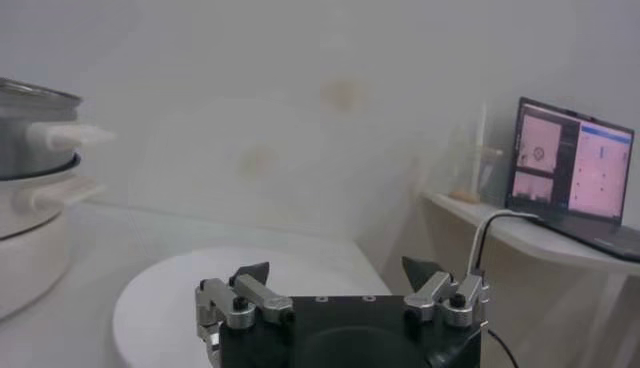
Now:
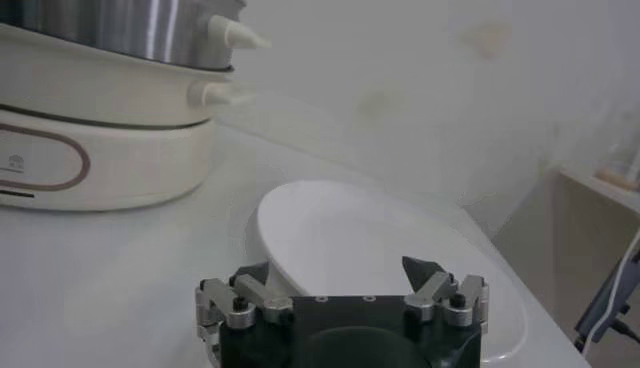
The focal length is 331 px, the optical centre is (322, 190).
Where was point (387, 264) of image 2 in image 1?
hidden
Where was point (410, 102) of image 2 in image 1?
[285, 155]
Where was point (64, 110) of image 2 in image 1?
out of view
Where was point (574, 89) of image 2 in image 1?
[418, 127]
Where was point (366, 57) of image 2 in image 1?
[236, 120]
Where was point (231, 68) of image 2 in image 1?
[76, 160]
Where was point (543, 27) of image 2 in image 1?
[382, 80]
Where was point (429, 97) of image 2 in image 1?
[301, 149]
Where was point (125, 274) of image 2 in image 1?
out of view
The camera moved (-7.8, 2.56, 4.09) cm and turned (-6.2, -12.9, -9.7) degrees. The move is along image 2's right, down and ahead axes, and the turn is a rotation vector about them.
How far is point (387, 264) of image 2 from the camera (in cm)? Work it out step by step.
Same point in image 1: hidden, so can't triangulate
Depth ≈ 39.5 cm
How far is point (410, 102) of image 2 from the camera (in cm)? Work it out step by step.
Same point in image 1: (285, 155)
Lens distortion: small
Without the rotation = (285, 155) rotated by (6.2, 12.9, 9.7) degrees = (369, 119)
Shift in x = 369 - 410 = -41 px
Pixels from centre = 369 - 322 = 47 px
Depth = (focal length · move right - pixels from centre · move ahead) / shift = (331 · (-7.8) - 47 · 4.09) / (-41) = (-2581.8 - 192.23) / (-41) = -2774.03 / (-41) = 67.7 cm
